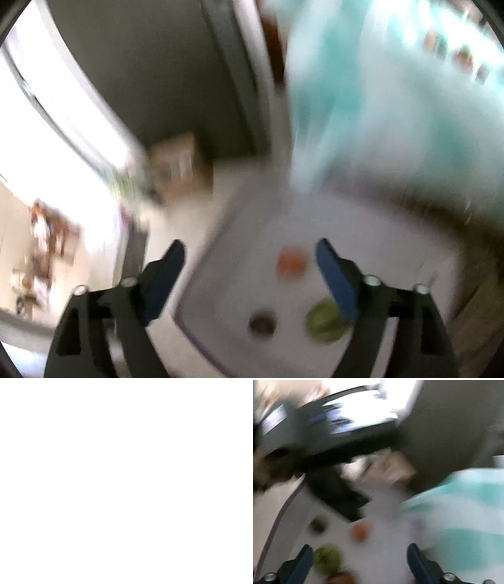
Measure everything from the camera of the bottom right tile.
the orange fruit at column 359, row 531 camera depth	33.5 cm
the teal-and-white striped cloth at column 491, row 522 ↔ the orange fruit at column 359, row 531 distance	28.3 cm
foreground pick, the surface at column 294, row 411 vs the small dark fruit at column 317, row 525	The surface at column 294, row 411
the small dark fruit at column 317, row 525 to the green fruit at column 327, row 559 straight line	10.7 cm
farther of the surface at column 280, row 580 and the teal-and-white striped cloth at column 491, row 522	The teal-and-white striped cloth at column 491, row 522
viewer distance to the green fruit at column 327, row 559	25.5 cm
farther-by the surface at column 294, row 537 vs the surface at column 474, row 518	10.0 cm
